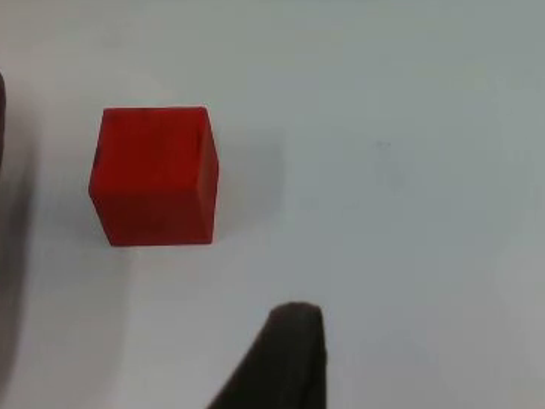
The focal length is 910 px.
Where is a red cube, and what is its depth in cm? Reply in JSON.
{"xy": [153, 177], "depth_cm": 40.6}
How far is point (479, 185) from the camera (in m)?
0.465
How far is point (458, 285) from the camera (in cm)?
42.7
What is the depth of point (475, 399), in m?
0.392
